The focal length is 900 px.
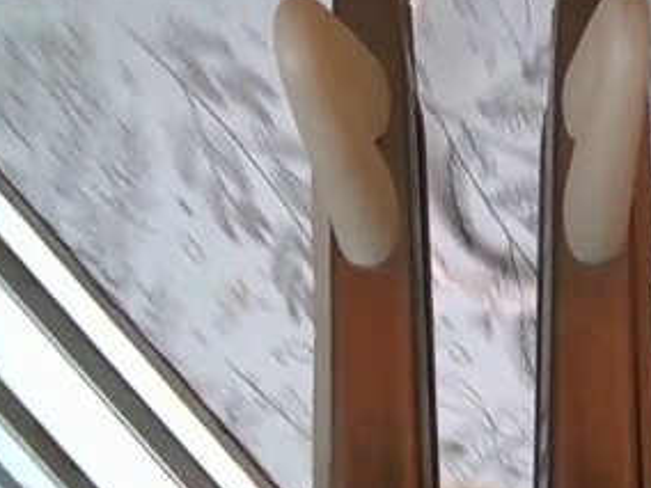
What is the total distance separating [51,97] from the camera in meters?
0.25

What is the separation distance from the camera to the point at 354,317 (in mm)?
82

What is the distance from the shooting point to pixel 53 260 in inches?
10.01

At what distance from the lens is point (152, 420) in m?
0.26

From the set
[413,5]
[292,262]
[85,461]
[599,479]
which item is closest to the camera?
[599,479]

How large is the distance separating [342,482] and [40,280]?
19.6cm

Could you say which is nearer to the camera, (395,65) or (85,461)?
(395,65)

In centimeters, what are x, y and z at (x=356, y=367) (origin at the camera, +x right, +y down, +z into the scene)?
(0.3, 1.1, 8.1)

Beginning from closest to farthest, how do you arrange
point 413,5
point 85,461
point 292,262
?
point 413,5 < point 292,262 < point 85,461

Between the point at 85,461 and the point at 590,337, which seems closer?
the point at 590,337

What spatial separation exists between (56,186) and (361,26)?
17.7cm

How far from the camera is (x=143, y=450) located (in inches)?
10.15

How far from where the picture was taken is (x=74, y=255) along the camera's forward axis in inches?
10.03

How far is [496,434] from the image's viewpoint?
0.756 ft

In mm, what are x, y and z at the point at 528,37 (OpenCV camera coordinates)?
(48, -49, 208)

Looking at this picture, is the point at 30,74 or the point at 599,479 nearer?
the point at 599,479

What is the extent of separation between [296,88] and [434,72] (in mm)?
139

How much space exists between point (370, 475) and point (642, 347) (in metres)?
0.03

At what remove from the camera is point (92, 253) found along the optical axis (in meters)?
0.25

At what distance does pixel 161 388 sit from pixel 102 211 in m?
0.05

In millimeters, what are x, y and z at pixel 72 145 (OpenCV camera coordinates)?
(-65, -26, 248)

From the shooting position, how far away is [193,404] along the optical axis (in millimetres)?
253
